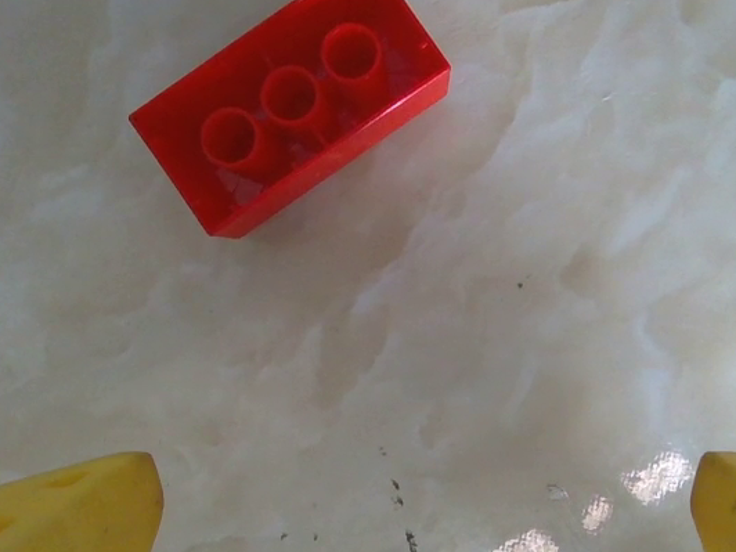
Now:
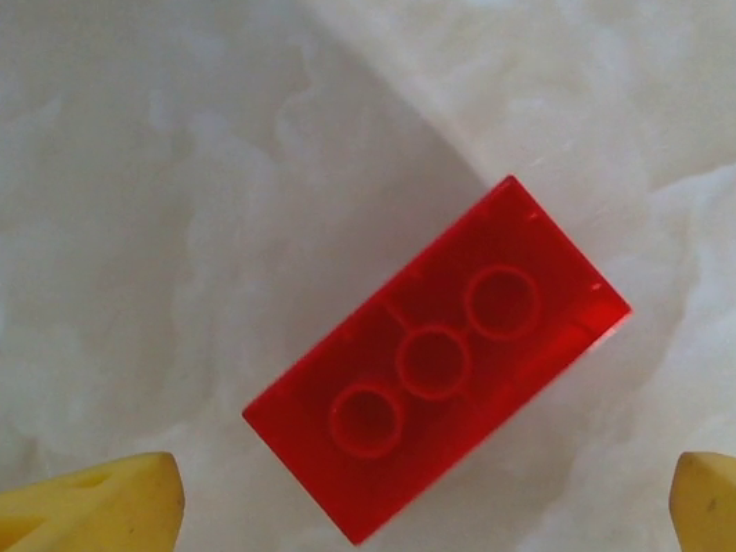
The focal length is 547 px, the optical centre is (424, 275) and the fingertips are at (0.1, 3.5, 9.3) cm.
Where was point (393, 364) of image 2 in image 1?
[258, 95]
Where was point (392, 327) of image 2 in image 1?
[260, 65]
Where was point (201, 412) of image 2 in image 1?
[103, 156]
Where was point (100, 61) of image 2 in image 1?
out of view
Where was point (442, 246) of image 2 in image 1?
[307, 1]
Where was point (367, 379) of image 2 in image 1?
[235, 105]
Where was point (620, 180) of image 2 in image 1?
[476, 2]
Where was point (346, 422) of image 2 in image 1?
[215, 138]
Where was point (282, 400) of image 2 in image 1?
[164, 111]
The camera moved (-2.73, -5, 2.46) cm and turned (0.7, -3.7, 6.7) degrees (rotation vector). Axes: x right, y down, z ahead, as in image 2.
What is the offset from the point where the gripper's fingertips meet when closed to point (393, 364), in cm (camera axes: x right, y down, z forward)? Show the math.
Same point in image 1: (258, 95)
Lens distortion: small
Corrected for the turn = (258, 95) rotated by (-0.7, 3.7, -6.7) degrees = (277, 124)
Disparity in y = 124 - 364 = -240 px
Pixels from centre = 124 - 275 = -151 px
Depth = (focal length * move down - pixels from centre * move ahead) / disparity = (547 * (-5) - (-151) * 2.46) / (-240) = (-2735 - (-371.46)) / (-240) = -2363.54 / (-240) = 9.8 cm
Right of the camera = (x - centre x) * depth / focal length = (393 - 424) * 9.8 / 547 = -0.6 cm
Down from the camera = (y - centre y) * depth / focal length = (364 - 275) * 9.8 / 547 = 1.6 cm
Offset = (right, down, depth) - fingertips = (-0.6, 1.6, 9.8) - (0.1, 3.5, 9.3) = (-0.7, -1.9, 0.5) cm
Between the fingers? maybe
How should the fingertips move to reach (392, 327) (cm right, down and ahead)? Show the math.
Same point in image 1: (260, 65)
Lens distortion: small
Corrected for the turn = (260, 65) rotated by (-0.7, 3.7, -6.7) degrees = (276, 94)
Disparity in y = 94 - 327 = -233 px
Pixels from centre = 94 - 275 = -181 px
Depth = (focal length * move down - pixels from centre * move ahead) / disparity = (547 * (-5) - (-181) * 2.46) / (-233) = (-2735 - (-445.26)) / (-233) = -2289.74 / (-233) = 9.8 cm
Right of the camera = (x - centre x) * depth / focal length = (392 - 424) * 9.8 / 547 = -0.6 cm
Down from the camera = (y - centre y) * depth / focal length = (327 - 275) * 9.8 / 547 = 0.9 cm
Offset = (right, down, depth) - fingertips = (-0.6, 0.9, 9.8) - (0.1, 3.5, 9.3) = (-0.7, -2.6, 0.5) cm
Between the fingers? no
